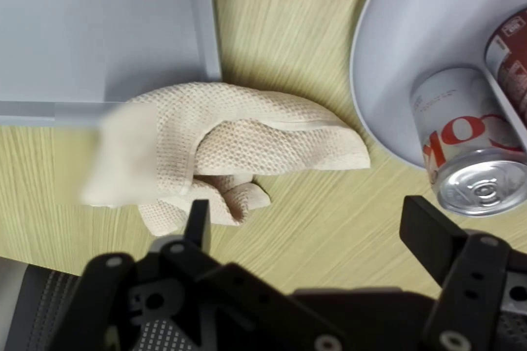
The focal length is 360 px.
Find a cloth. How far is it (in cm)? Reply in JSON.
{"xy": [238, 132], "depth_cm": 32.8}
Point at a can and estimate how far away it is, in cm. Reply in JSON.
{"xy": [479, 166], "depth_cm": 21.1}
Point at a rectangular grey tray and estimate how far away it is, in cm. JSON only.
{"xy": [34, 62], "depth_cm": 32.4}
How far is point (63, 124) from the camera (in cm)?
35.3
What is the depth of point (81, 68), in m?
0.32
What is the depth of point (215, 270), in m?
0.10
